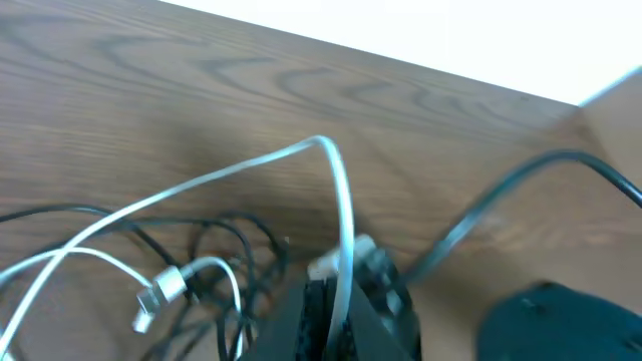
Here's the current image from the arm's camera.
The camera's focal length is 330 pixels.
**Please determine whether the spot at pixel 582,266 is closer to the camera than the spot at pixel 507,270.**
No.

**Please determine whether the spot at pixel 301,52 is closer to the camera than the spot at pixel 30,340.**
No.

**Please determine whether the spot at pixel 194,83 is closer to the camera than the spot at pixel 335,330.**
No.

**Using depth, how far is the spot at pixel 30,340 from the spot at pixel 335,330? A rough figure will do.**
27 cm.

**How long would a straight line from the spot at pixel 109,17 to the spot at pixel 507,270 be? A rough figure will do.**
60 cm.

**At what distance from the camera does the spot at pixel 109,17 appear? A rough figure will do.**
37 cm.

